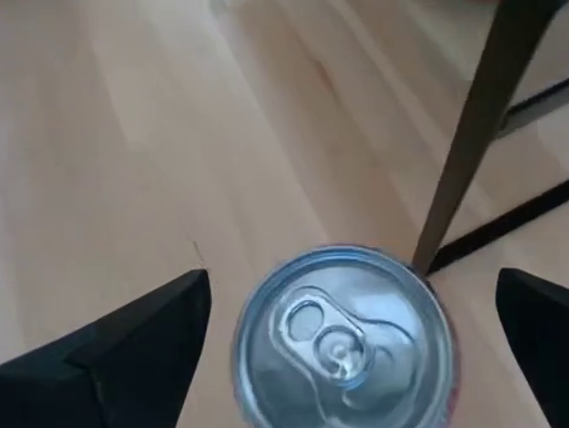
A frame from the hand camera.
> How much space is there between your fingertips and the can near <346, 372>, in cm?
2.0
